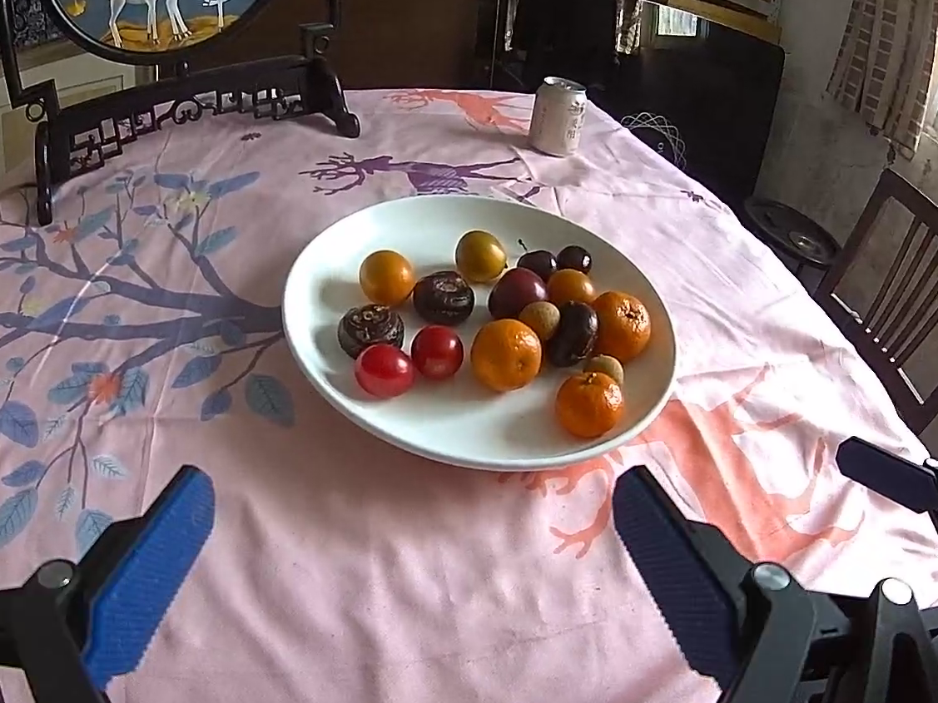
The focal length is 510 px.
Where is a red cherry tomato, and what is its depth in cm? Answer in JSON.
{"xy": [436, 350], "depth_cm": 28.6}
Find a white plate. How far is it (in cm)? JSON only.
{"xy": [454, 422], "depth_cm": 27.7}
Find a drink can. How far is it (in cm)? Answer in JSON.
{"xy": [561, 99], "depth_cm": 54.6}
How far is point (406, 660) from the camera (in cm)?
18.6
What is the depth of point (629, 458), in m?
0.27
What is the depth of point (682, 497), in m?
0.25
